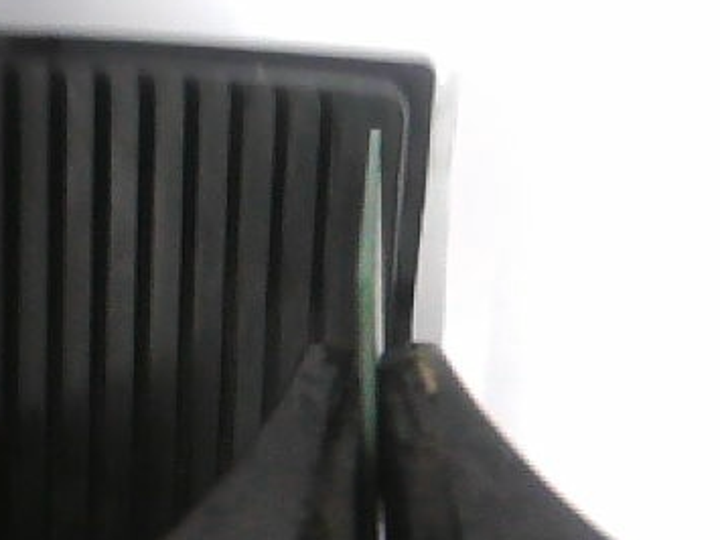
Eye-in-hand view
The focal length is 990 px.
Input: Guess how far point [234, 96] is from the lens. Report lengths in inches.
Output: Point [234, 96] sits about 8.1 in away.
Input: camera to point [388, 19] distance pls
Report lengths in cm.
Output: About 23.6 cm from the camera.
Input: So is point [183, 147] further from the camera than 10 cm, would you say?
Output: Yes
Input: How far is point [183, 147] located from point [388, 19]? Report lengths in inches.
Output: I'd say 2.5 in.
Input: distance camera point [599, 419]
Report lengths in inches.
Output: 9.7 in, roughly.
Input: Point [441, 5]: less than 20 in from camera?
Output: Yes
